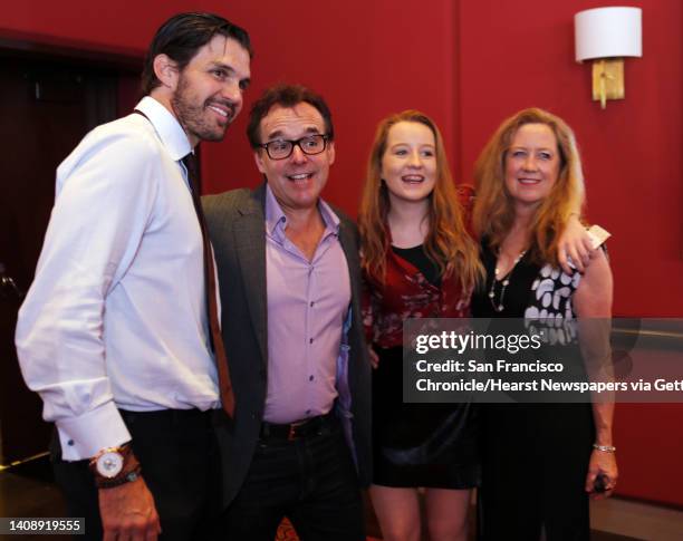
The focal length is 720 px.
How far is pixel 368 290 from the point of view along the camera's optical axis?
7.43 ft

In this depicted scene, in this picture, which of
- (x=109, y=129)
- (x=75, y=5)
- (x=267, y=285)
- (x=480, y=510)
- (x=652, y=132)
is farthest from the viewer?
(x=75, y=5)

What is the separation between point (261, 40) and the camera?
4359mm

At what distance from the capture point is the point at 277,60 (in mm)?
4297

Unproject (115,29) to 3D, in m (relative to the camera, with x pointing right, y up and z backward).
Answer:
(-1.26, 1.35, -4.01)

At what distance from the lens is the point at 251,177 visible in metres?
4.48

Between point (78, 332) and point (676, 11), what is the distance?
2.81 meters

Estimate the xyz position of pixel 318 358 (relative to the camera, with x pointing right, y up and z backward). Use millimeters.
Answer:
(-63, -242, -1968)

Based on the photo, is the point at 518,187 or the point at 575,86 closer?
the point at 518,187

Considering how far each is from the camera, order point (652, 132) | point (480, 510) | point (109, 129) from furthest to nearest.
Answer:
point (652, 132) > point (480, 510) > point (109, 129)

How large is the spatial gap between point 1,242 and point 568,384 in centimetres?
319

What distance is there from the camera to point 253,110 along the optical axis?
214cm

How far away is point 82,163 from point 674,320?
105 inches

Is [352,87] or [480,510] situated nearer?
[480,510]

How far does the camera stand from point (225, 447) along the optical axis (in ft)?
6.05

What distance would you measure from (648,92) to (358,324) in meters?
1.89

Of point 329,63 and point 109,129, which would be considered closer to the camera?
point 109,129

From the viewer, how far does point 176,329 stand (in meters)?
1.48

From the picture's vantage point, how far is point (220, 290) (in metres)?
1.87

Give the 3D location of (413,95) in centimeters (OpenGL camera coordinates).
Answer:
(38, 92, -375)

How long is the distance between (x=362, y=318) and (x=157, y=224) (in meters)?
0.84

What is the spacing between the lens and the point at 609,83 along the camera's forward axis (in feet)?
10.2

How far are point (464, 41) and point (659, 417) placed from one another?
6.56 feet
